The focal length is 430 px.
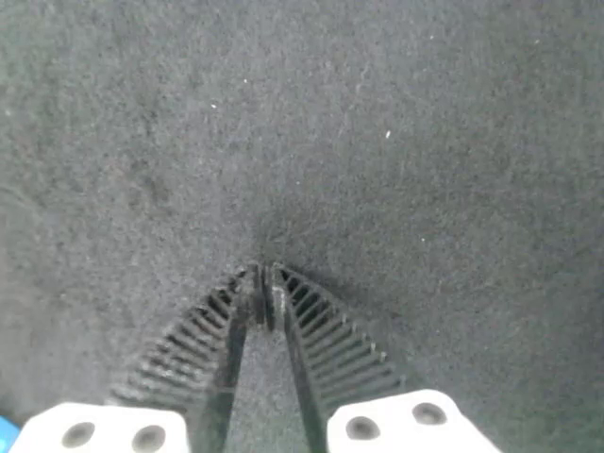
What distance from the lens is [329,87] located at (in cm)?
11.7

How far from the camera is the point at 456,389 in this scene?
126 mm

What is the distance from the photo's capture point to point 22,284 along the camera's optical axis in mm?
128

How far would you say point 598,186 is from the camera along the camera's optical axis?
0.116 metres

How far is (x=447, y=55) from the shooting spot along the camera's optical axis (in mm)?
114

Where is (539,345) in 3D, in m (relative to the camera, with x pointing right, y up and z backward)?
(0.069, -0.036, -0.122)

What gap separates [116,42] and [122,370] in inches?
3.72

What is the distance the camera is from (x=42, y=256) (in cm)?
12.6

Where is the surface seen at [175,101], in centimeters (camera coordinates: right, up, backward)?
(-3.4, 3.3, -11.9)

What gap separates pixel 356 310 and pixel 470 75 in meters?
0.071

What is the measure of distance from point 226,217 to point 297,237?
2.1 centimetres

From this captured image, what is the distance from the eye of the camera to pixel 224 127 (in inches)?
4.70

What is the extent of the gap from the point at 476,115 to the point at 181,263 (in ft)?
0.301

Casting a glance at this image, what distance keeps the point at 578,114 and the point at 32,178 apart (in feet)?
0.498

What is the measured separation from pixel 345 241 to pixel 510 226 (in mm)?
45

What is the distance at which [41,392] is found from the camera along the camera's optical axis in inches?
5.19

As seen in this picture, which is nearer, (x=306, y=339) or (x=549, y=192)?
(x=306, y=339)

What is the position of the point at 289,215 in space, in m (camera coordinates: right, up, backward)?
(-0.002, 0.001, -0.121)

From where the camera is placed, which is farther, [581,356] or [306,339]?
[581,356]

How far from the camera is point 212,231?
0.403 feet

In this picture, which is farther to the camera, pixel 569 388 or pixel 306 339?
pixel 569 388
